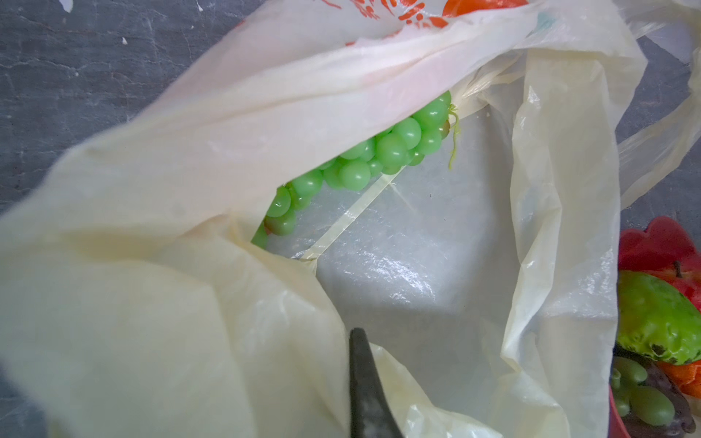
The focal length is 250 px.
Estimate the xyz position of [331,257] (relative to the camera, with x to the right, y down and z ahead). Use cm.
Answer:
(-1.3, 3.1, 16.9)

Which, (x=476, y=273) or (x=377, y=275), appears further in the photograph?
(x=476, y=273)

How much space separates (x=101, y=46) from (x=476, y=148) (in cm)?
28.1

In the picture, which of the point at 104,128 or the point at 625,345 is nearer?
the point at 104,128

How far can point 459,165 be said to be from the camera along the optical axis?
0.722 ft

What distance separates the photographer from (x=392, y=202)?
0.636 feet

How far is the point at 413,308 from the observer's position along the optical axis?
182mm

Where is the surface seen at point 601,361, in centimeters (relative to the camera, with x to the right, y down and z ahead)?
(14.7, 8.3, 14.3)

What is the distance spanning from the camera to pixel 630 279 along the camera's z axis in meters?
0.20

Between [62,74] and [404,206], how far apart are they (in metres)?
0.23

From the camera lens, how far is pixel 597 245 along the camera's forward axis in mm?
152

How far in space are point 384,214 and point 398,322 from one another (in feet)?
0.24

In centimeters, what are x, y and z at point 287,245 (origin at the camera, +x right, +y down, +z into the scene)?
(-4.1, 2.2, 16.0)

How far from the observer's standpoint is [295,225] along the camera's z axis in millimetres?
164

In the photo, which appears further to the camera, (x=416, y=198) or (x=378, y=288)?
(x=416, y=198)

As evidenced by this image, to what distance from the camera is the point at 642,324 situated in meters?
0.19

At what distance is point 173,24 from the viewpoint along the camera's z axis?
0.17 m

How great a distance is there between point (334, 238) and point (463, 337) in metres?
0.12

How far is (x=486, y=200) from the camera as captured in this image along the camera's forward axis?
0.22m

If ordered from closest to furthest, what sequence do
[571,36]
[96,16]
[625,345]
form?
[571,36] → [96,16] → [625,345]

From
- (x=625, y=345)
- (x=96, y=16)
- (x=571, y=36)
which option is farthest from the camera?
(x=625, y=345)

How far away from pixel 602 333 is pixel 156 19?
339 mm

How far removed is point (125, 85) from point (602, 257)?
31.0cm
